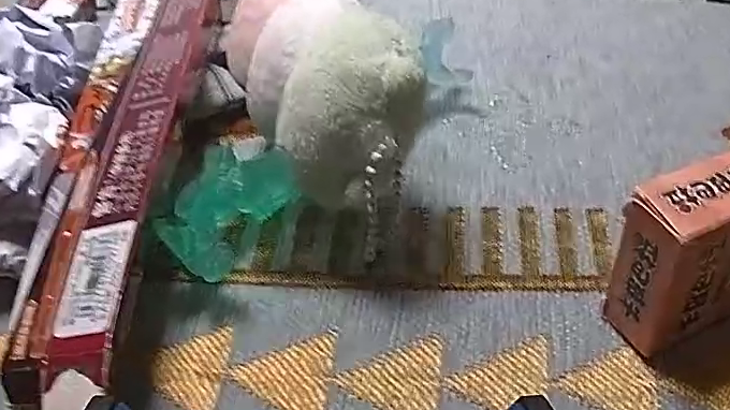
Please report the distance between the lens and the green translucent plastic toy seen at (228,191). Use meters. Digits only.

0.180

